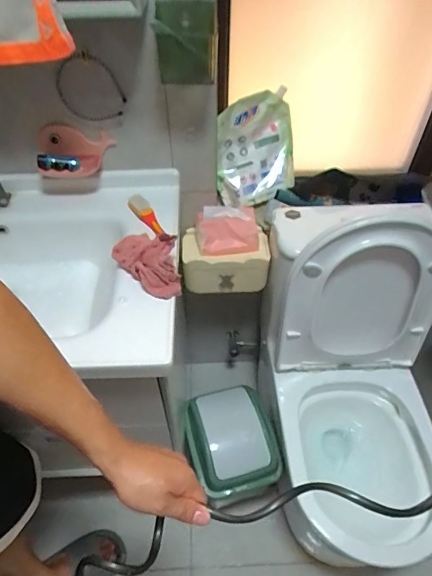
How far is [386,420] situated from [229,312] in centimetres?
58.2

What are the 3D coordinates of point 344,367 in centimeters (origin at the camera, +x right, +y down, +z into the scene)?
(34.4, 21.3, 108.9)

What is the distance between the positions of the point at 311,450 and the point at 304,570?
1.047 ft

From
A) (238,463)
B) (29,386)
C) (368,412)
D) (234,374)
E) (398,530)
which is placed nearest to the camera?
(29,386)

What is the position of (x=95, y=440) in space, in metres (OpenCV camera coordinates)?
(-0.128, 0.161, 0.429)

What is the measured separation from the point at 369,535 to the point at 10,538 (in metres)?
0.720

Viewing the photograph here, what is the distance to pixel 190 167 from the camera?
3.060ft

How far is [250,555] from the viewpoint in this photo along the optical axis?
113.2 centimetres

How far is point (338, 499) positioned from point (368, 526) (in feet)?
0.246

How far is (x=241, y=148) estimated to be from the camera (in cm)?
103.6

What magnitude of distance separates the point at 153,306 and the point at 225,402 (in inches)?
19.42

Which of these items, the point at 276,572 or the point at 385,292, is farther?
the point at 276,572

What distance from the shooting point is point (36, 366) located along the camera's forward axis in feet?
1.315

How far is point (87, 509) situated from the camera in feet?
3.902

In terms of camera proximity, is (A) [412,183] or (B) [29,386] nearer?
(B) [29,386]

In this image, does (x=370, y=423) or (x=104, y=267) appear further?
(x=370, y=423)

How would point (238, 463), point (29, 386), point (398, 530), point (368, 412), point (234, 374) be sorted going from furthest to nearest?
point (234, 374)
point (368, 412)
point (238, 463)
point (398, 530)
point (29, 386)

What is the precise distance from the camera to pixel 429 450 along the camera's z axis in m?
1.045

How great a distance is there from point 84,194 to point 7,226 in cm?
18.4

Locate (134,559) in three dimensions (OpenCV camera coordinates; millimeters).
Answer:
(-224, 748, 1116)

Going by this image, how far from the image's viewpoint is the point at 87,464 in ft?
3.020

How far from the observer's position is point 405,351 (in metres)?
1.066

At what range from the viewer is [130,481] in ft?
1.436
